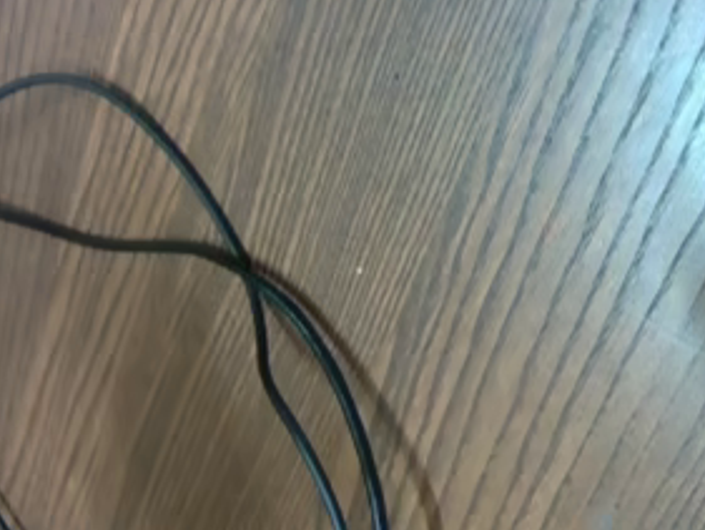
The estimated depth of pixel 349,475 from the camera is 31 centimeters.
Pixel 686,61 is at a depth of 22 centimeters.
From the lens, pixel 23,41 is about 38 centimeters away.
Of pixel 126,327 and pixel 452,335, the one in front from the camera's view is pixel 452,335.
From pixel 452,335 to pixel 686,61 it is 11 centimeters.
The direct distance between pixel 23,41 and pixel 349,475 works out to 23 centimeters.
